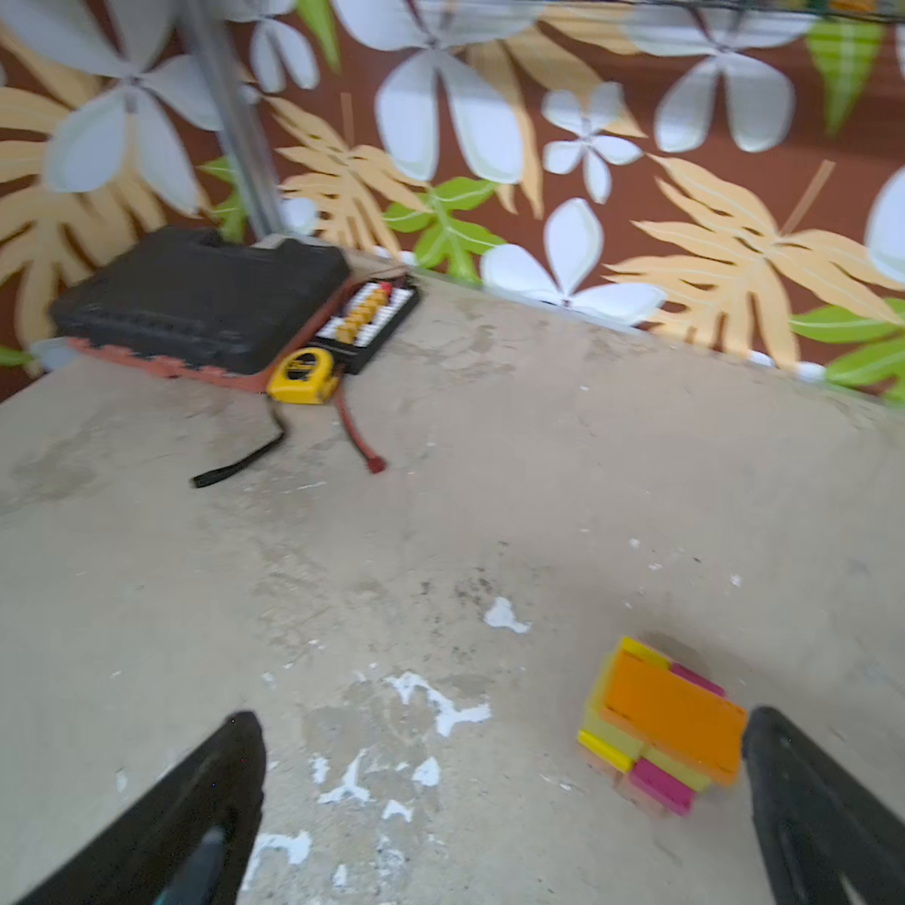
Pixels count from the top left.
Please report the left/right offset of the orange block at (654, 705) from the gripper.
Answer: Estimate: 7.1 centimeters right.
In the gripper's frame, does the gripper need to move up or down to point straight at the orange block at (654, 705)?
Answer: Move the gripper down.
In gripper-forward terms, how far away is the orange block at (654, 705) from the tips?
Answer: Approximately 9.2 centimeters.
